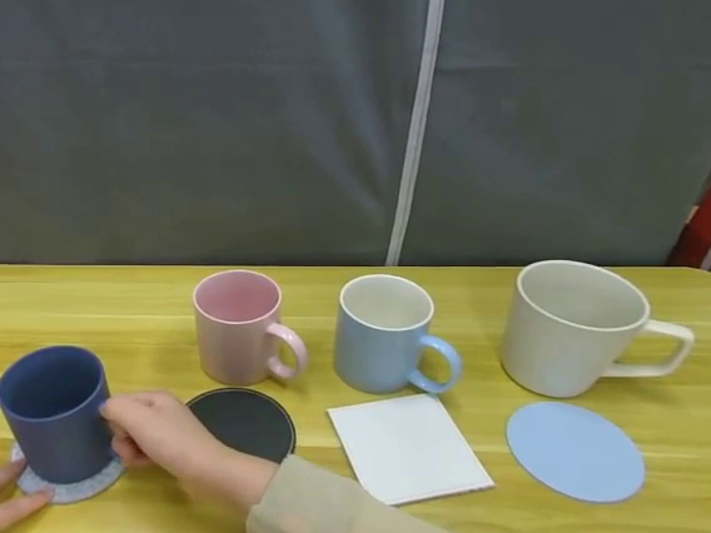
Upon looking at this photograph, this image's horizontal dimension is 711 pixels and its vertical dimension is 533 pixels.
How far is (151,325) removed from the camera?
1.968ft

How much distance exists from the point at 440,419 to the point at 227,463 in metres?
0.220

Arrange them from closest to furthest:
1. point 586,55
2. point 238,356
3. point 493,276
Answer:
1. point 238,356
2. point 586,55
3. point 493,276

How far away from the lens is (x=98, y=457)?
0.437 m

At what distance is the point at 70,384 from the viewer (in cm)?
40.8

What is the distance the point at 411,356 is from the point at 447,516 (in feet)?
0.460

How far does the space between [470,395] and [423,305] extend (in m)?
0.107

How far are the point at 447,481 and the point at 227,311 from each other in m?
0.228

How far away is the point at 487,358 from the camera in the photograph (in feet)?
1.995

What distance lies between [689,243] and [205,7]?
65.8 centimetres

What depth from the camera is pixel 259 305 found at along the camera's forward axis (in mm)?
512

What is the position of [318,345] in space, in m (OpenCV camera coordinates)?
(-0.038, 0.091, 0.609)

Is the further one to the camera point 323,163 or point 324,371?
point 323,163

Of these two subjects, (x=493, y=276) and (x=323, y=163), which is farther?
(x=493, y=276)

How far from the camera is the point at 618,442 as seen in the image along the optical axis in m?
0.539

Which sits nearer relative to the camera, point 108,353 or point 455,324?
point 108,353

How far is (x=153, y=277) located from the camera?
67.3 cm

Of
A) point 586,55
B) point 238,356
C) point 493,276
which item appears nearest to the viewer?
point 238,356

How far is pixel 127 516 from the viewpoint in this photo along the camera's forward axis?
1.402 ft

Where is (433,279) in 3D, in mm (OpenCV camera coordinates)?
(88, 16, 724)

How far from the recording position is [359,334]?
52.6 cm

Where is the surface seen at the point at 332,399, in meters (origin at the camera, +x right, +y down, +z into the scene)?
(-0.022, 0.134, 0.544)

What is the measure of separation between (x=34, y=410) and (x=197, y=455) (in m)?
0.133
